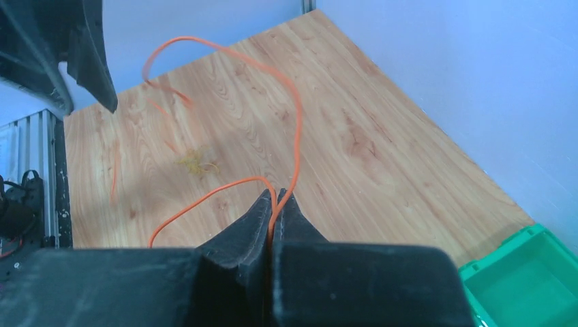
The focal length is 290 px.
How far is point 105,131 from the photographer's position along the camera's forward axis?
657mm

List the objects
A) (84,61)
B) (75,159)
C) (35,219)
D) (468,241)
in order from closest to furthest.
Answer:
(84,61) → (468,241) → (35,219) → (75,159)

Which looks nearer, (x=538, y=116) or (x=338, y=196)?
(x=538, y=116)

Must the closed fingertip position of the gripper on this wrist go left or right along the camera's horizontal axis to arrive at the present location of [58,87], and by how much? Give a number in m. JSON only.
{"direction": "left", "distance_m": 0.183}

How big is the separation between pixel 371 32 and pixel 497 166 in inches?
14.09

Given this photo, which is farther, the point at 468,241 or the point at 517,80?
the point at 468,241

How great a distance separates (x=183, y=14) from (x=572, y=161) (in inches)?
30.00

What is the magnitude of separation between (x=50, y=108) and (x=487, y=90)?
3.036 ft

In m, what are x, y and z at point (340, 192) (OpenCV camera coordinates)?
(0.095, 0.054, 0.512)

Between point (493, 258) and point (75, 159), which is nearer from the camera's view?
point (493, 258)

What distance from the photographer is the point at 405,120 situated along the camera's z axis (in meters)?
0.568

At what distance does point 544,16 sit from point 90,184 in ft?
2.488

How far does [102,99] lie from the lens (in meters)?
0.282

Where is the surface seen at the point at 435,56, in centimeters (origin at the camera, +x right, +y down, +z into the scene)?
(24.9, -17.6, 48.4)

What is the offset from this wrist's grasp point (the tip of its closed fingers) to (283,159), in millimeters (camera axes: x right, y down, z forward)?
(0, -23, 412)

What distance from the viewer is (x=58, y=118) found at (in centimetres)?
71.2

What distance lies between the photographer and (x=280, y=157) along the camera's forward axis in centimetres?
56.4

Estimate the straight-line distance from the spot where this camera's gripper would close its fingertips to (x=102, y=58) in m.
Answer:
0.241

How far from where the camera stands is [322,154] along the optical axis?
55.5cm

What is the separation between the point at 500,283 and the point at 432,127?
0.280 m

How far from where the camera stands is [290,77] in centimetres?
66.9

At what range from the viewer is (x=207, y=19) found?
28.30 inches

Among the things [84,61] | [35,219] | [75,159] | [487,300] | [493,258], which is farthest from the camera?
[75,159]

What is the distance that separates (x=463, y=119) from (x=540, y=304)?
28.4cm

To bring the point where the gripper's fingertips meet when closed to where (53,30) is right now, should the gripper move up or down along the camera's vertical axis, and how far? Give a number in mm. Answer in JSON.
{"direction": "up", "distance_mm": 140}

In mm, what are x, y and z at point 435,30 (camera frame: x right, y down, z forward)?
(236, -208, 458)

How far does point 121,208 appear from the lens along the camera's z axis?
55.1 cm
